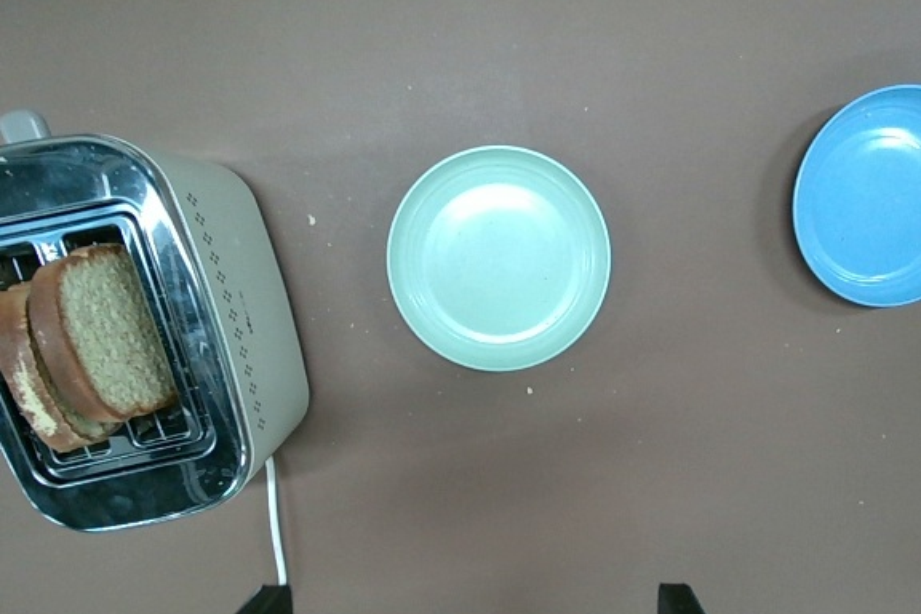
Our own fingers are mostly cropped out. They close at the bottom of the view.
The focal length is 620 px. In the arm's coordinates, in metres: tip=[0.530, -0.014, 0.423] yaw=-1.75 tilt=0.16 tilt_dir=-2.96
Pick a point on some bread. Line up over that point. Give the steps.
Bread: pixel (61, 429)
Where the gripper would land: (479, 323)
Error right in the image ≈ -0.245 m
Error up in the image ≈ -0.019 m
Image right, in the arm's axes = (cos(yaw), sin(yaw)) = (cos(-1.75), sin(-1.75)) = (-0.178, -0.984)
Image up, in the arm's axes = (-sin(yaw), cos(yaw)) = (0.984, -0.178)
Move = error right × image right + error up × image up = -0.245 × (-0.178, -0.984) + (-0.019) × (0.984, -0.178) = (0.025, 0.244) m
Goal = tip + move = (0.530, -0.014) + (0.025, 0.244) = (0.555, 0.230) m
Length of the move = √(0.025² + 0.244²) = 0.245 m
Lined up before moving (within 0.02 m)? 0.245 ≥ 0.02, so no
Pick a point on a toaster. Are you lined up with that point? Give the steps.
Toaster: pixel (186, 219)
Where the gripper would land: (479, 323)
Error right in the image ≈ -0.182 m
Error up in the image ≈ 0.099 m
Image right, in the arm's axes = (cos(yaw), sin(yaw)) = (cos(-1.75), sin(-1.75)) = (-0.178, -0.984)
Image up, in the arm's axes = (-sin(yaw), cos(yaw)) = (0.984, -0.178)
Move = error right × image right + error up × image up = -0.182 × (-0.178, -0.984) + 0.099 × (0.984, -0.178) = (0.130, 0.161) m
Goal = tip + move = (0.530, -0.014) + (0.130, 0.161) = (0.660, 0.147) m
Length of the move = √(0.130² + 0.161²) = 0.207 m
Lined up (within 0.02 m)? 0.207 ≥ 0.02, so no
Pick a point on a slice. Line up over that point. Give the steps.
Slice: pixel (93, 328)
Where the gripper would land: (479, 323)
Error right in the image ≈ -0.223 m
Error up in the image ≈ 0.039 m
Image right, in the arm's axes = (cos(yaw), sin(yaw)) = (cos(-1.75), sin(-1.75)) = (-0.178, -0.984)
Image up, in the arm's axes = (-sin(yaw), cos(yaw)) = (0.984, -0.178)
Move = error right × image right + error up × image up = -0.223 × (-0.178, -0.984) + 0.039 × (0.984, -0.178) = (0.078, 0.212) m
Goal = tip + move = (0.530, -0.014) + (0.078, 0.212) = (0.608, 0.198) m
Length of the move = √(0.078² + 0.212²) = 0.226 m
Lined up before moving (within 0.02 m)? 0.226 ≥ 0.02, so no
